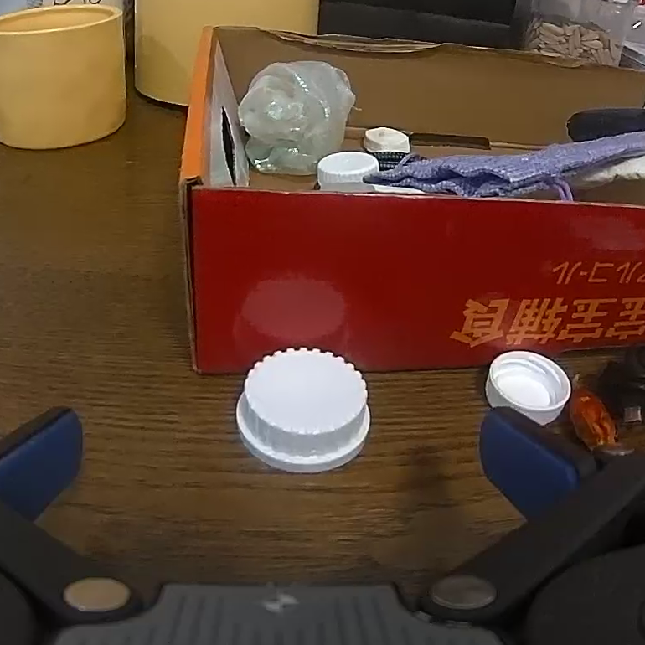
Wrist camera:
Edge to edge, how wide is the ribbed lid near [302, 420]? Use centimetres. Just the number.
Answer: 4.0
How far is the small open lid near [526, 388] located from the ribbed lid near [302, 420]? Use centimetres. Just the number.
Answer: 8.0
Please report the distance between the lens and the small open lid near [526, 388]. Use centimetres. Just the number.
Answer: 19.7
